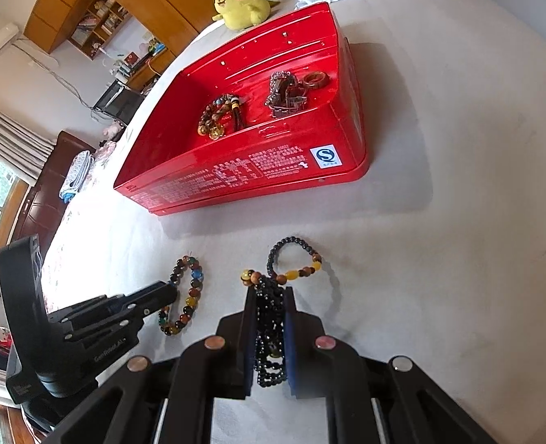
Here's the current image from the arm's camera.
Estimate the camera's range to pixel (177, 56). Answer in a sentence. The distance between the lens and pixel (177, 56) is 189.3 cm.
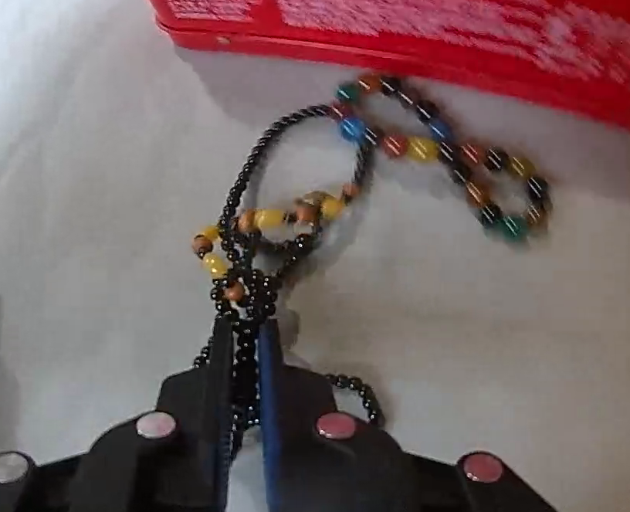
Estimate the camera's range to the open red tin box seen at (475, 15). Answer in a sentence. The distance between the lens and the open red tin box seen at (475, 15) is 11.2 cm.
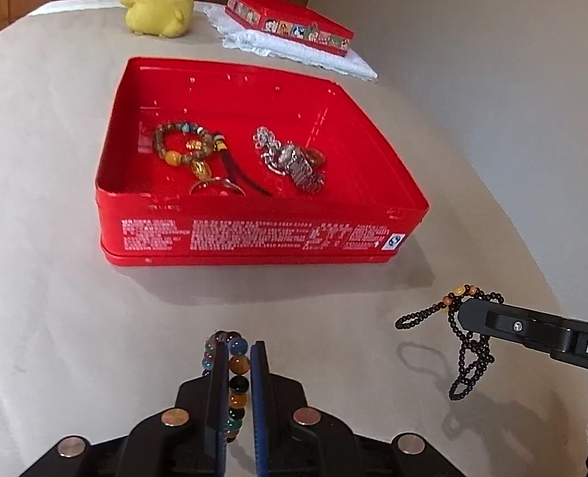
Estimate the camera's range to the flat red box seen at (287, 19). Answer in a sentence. The distance between the lens and the flat red box seen at (287, 19) is 60.3 cm.
